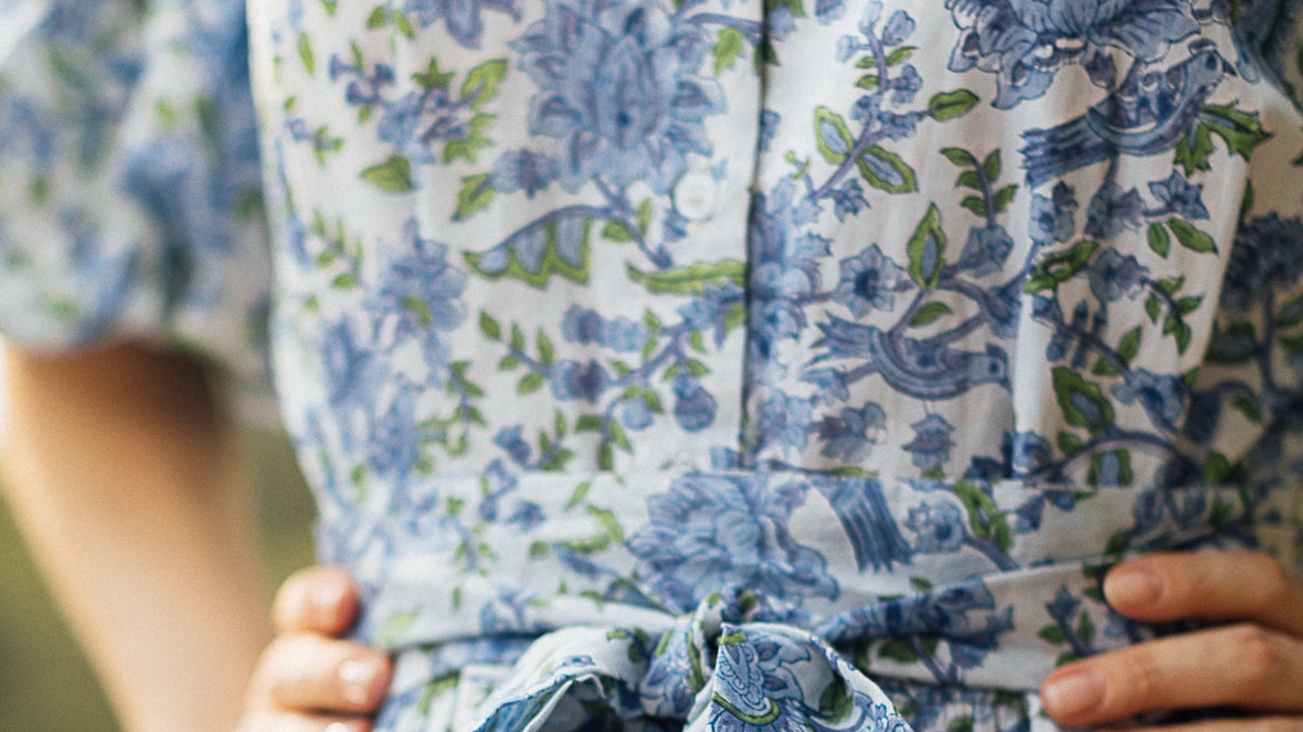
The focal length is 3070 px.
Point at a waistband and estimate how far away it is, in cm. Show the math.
Pixel: (784, 562)
Edges: (326, 554), (1266, 540)
Apparent size = √((1266 - 326)² + (554 - 540)²) = 940 px
True size ≈ 27.3 cm
Depth = focal length · true size / apparent size = 3070 · 27.3 / 940 = 89.2 cm
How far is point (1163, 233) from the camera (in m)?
0.871
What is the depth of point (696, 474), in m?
0.893
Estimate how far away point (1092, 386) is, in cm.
88.0
